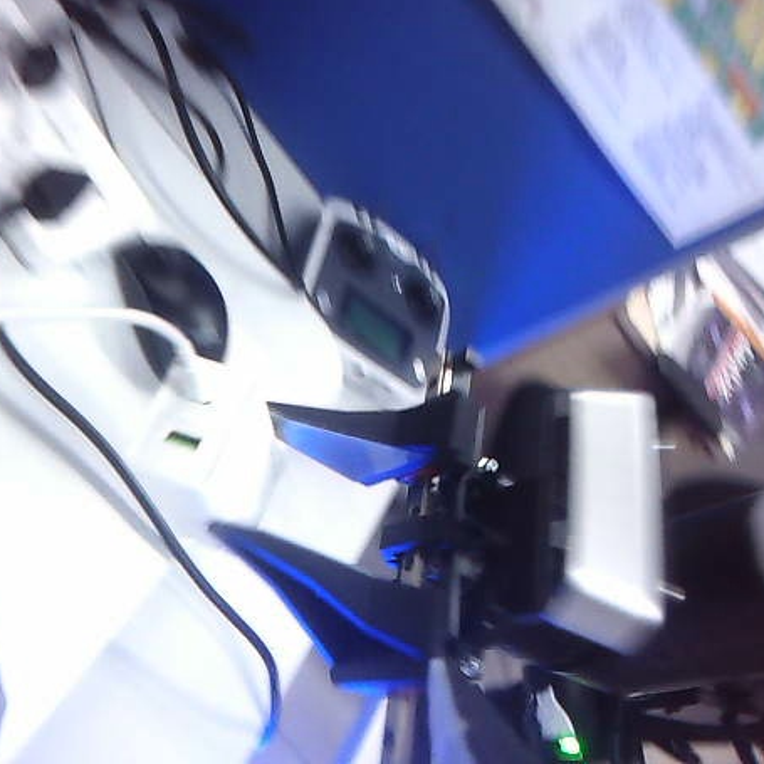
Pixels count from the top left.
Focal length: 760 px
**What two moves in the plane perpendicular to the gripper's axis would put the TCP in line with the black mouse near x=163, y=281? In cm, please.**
Shift 7.1 cm left and 10.7 cm down.

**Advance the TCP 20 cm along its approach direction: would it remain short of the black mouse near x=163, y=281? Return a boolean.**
True

